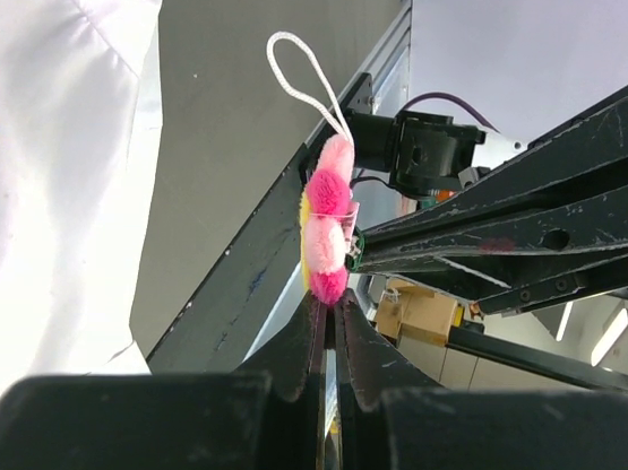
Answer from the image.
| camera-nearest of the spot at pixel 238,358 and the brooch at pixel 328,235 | brooch at pixel 328,235 |
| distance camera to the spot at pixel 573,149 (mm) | 161 |
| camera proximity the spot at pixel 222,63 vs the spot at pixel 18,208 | spot at pixel 18,208 |
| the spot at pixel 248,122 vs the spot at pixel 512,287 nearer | spot at pixel 512,287 |
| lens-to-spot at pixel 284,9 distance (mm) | 354 |
